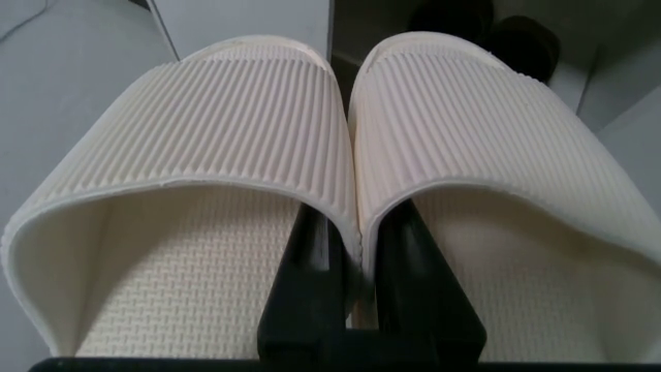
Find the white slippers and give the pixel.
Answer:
(239,124)

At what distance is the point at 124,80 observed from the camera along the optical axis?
0.903m
